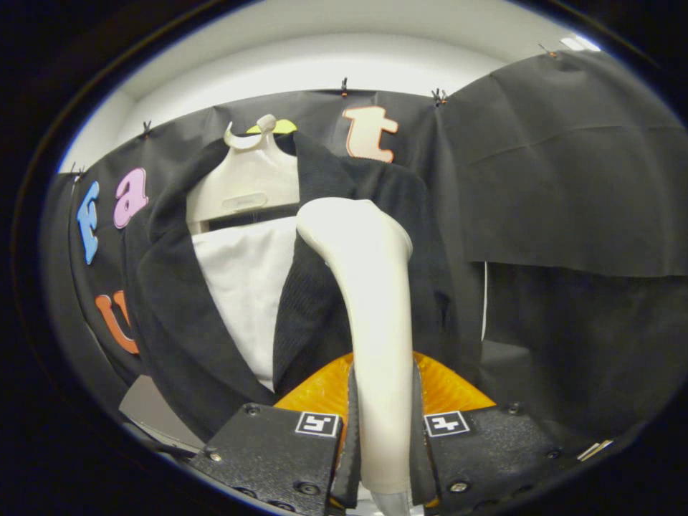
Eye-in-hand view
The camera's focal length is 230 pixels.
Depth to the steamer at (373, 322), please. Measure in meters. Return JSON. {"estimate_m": 0.112}
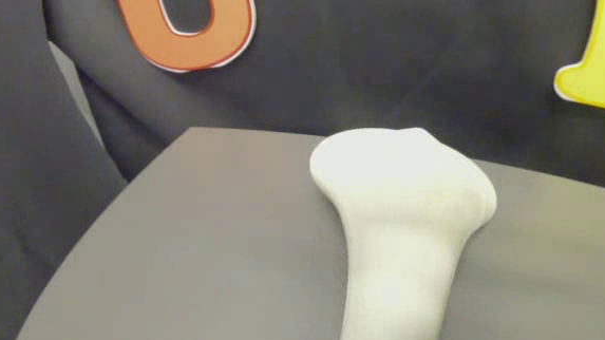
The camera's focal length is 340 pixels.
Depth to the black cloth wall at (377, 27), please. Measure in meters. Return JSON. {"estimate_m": 0.340}
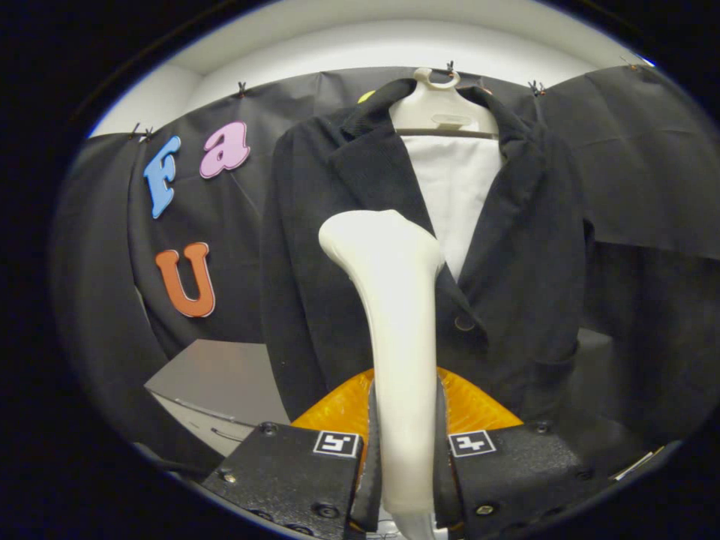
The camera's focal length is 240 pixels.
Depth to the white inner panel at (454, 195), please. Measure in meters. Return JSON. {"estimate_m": 0.213}
